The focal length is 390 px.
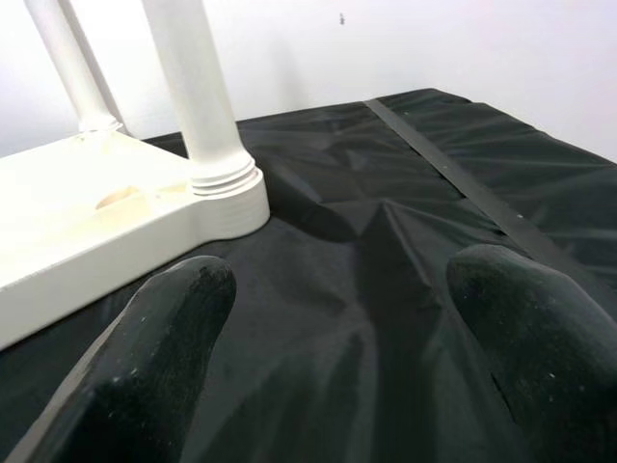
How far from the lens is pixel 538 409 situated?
6.7 cm

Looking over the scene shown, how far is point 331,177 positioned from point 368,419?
0.22 metres

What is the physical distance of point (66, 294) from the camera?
0.23 m

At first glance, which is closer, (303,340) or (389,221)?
(303,340)

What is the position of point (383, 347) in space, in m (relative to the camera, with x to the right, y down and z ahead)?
(0.033, 0.054, 0.175)

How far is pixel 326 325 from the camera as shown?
0.19 meters

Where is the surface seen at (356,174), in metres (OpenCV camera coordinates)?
(0.041, -0.045, 0.338)

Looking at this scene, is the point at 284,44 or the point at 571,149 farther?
the point at 284,44

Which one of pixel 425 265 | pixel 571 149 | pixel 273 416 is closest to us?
pixel 273 416

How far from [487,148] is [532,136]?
1.82 inches

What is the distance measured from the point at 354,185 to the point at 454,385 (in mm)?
191

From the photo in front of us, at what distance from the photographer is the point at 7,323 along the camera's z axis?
0.703 feet

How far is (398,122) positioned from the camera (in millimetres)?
447

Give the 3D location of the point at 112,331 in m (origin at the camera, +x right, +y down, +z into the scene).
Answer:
(-0.033, 0.018, 0.065)

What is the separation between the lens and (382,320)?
0.617ft

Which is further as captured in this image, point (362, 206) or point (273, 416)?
point (362, 206)

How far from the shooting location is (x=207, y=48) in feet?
0.78

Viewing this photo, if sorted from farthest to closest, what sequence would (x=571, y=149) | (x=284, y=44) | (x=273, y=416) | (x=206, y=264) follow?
1. (x=284, y=44)
2. (x=571, y=149)
3. (x=273, y=416)
4. (x=206, y=264)

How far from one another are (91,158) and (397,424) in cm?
44.3

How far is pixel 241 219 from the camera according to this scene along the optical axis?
0.27 meters

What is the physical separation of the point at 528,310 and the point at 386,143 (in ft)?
1.13

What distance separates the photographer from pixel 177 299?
74 mm

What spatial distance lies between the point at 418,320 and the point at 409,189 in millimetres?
137
